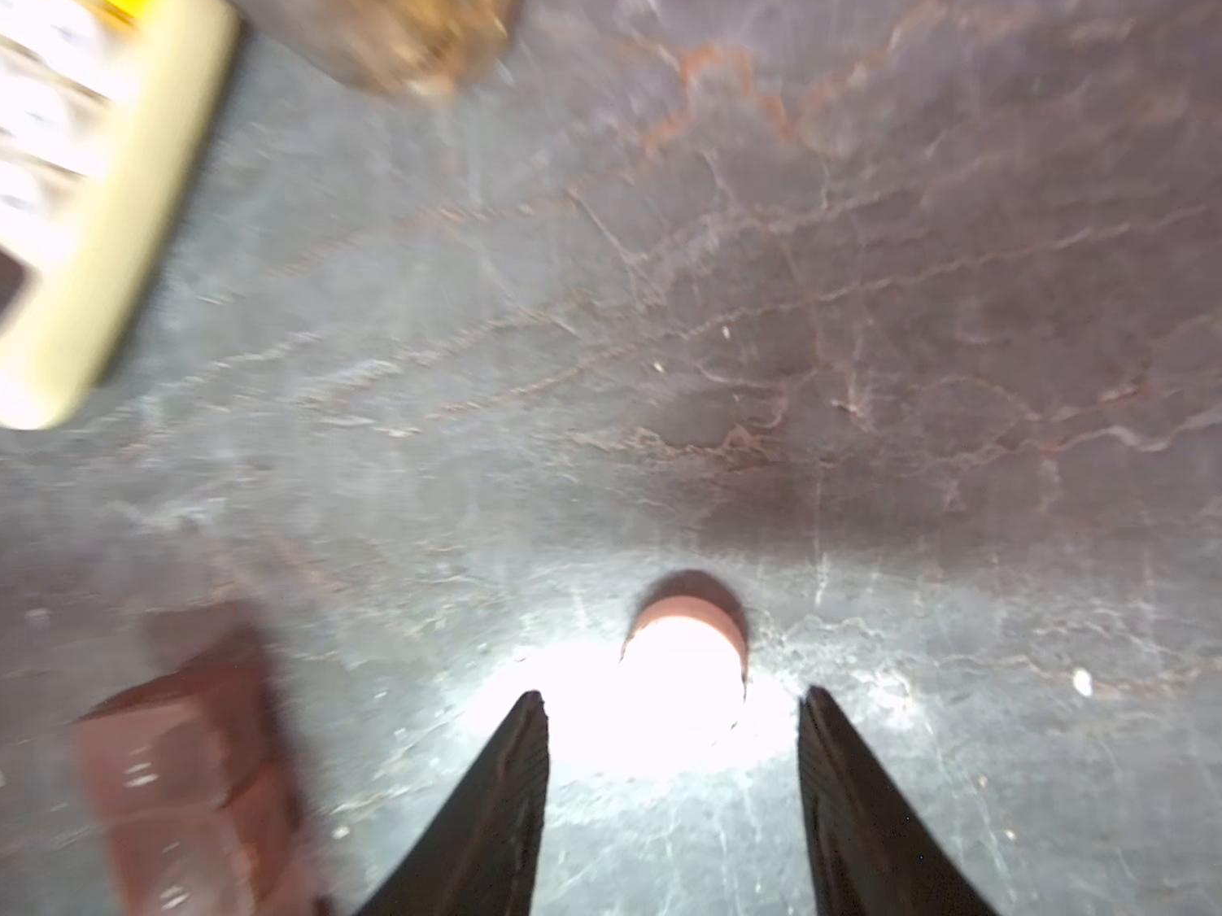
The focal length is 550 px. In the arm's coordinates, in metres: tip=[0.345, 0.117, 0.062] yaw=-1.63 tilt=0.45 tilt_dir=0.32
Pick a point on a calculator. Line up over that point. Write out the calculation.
Calculator: pixel (65, 46)
Spot straight below the gripper: (687, 634)
Gap right in the picture ≈ -0.140 m
Gap up in the picture ≈ 0.128 m
Picture right, in the arm's axes = (cos(yaw), sin(yaw)) = (cos(-1.63), sin(-1.63)) = (-0.059, -0.998)
Picture up, in the arm's axes = (-sin(yaw), cos(yaw)) = (0.998, -0.059)
Move = gap right × picture right + gap up × picture up = -0.140 × (-0.059, -0.998) + 0.128 × (0.998, -0.059) = (0.136, 0.132) m
Target = tip + move = (0.345, 0.117) + (0.136, 0.132) = (0.481, 0.249) m
Distance to move = √(0.136² + 0.132²) = 0.190 m
Already lined up (within 0.02 m)? 0.190 ≥ 0.02, so no
